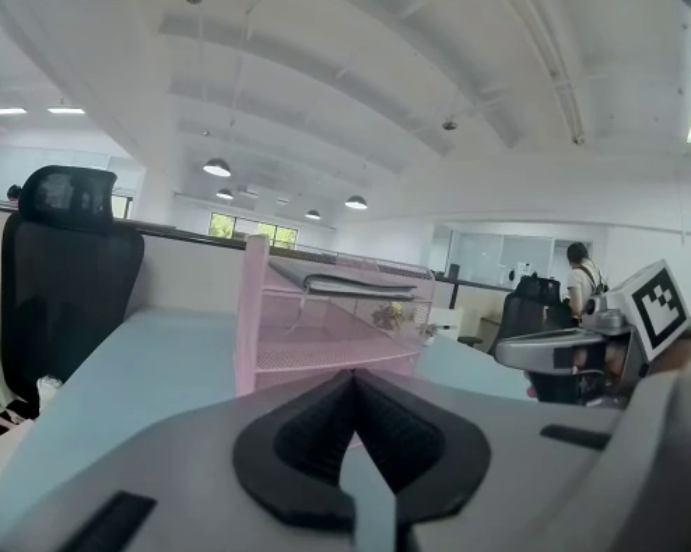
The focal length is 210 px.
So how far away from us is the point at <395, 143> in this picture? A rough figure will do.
Around 3.6m.
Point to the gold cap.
I can't spot any gold cap.
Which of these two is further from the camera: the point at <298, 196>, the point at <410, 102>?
The point at <298, 196> is deeper.
